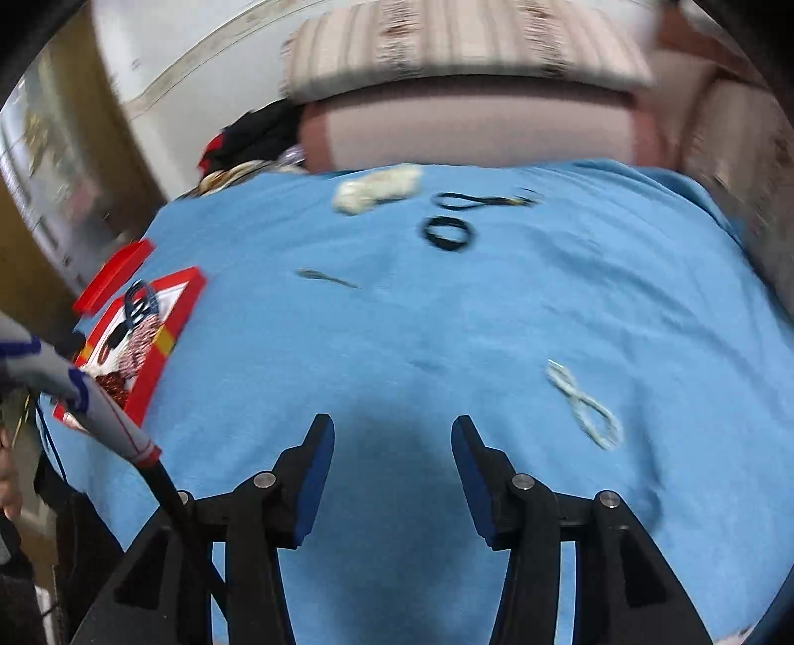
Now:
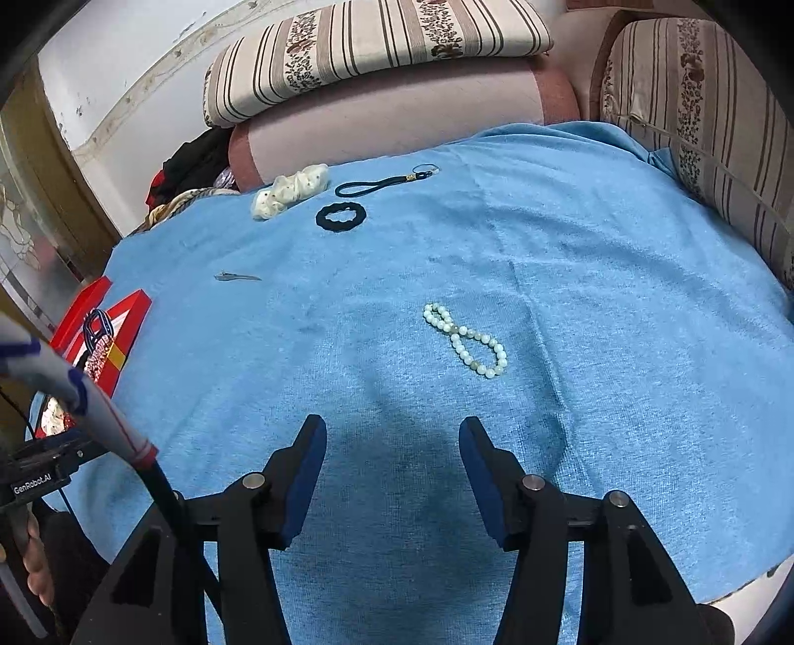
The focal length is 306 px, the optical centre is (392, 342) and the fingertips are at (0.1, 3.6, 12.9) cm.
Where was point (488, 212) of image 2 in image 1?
[600, 266]
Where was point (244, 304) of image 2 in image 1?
[336, 315]
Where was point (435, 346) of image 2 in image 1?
[559, 409]
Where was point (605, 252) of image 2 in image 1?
[698, 334]
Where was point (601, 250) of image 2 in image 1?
[695, 332]
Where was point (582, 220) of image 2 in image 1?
[681, 294]
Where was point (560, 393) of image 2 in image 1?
[659, 473]
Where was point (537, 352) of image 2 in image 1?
[644, 430]
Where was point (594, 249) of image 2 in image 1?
[690, 330]
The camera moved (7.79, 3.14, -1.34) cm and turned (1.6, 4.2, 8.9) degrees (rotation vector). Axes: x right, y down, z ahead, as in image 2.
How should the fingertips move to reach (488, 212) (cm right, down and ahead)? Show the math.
Match in image 1: (600, 266)
Lens distortion: too large to triangulate
Estimated depth ≈ 27.0 cm
Right of the camera ≈ 9.4 cm
Down from the camera ≈ -12.7 cm
Offset = (right, down, depth) − fingertips = (9.4, -12.7, 27.0) − (0.1, 3.6, 12.9) = (9.3, -16.3, 14.1) cm
Between the fingers? no
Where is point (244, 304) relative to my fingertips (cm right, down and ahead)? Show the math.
Match in image 1: (336, 315)
Lens distortion: too large to triangulate
Estimated depth ≈ 28.8 cm
Right of the camera ≈ -15.4 cm
Down from the camera ≈ -3.9 cm
Offset = (right, down, depth) − fingertips = (-15.4, -3.9, 28.8) − (0.1, 3.6, 12.9) = (-15.5, -7.5, 15.9) cm
Between the fingers? no
